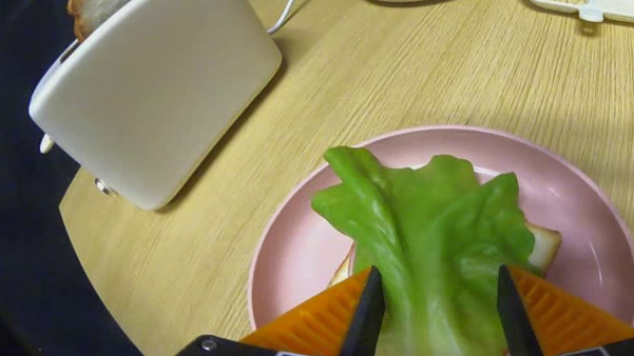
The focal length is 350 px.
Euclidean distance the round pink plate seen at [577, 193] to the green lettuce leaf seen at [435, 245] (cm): 8.4
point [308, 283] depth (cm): 19.6
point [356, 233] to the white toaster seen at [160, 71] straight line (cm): 20.8
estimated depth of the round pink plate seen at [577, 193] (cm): 13.7
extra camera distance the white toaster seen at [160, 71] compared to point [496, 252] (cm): 11.5
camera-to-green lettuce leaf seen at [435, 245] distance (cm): 13.0
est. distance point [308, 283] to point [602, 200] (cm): 16.6
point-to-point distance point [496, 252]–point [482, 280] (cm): 1.5
